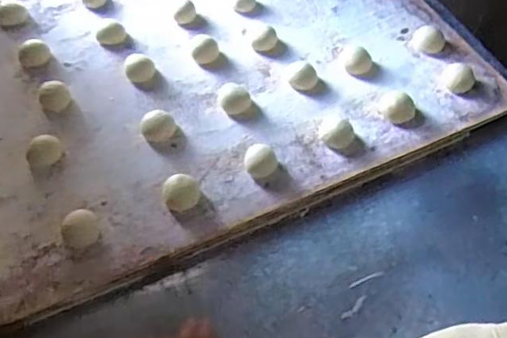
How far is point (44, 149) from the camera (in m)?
0.547
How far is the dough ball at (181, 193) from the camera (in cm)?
52.0
